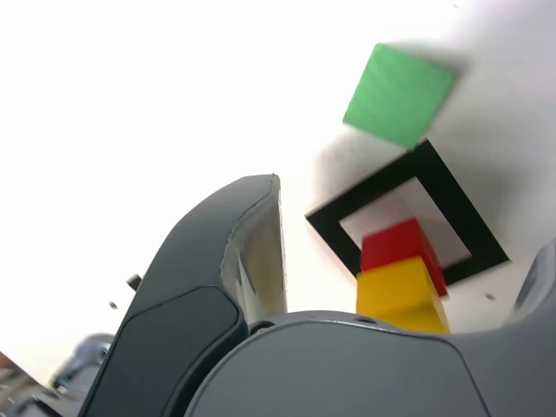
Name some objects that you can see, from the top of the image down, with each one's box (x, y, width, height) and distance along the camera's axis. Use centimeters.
1. green block: [343, 44, 111, 105], 17.1 cm
2. black square frame: [306, 141, 202, 144], 21.3 cm
3. red block: [361, 218, 86, 78], 21.5 cm
4. yellow block: [356, 256, 93, 77], 17.9 cm

